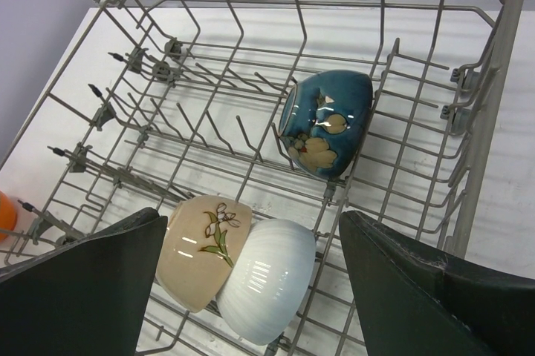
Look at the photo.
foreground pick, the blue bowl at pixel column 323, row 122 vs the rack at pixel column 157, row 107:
blue bowl
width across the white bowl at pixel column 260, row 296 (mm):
62
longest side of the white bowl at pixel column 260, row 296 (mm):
108
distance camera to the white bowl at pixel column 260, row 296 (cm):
26.2
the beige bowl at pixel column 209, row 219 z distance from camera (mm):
286
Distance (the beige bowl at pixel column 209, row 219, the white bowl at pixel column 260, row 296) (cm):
7.8
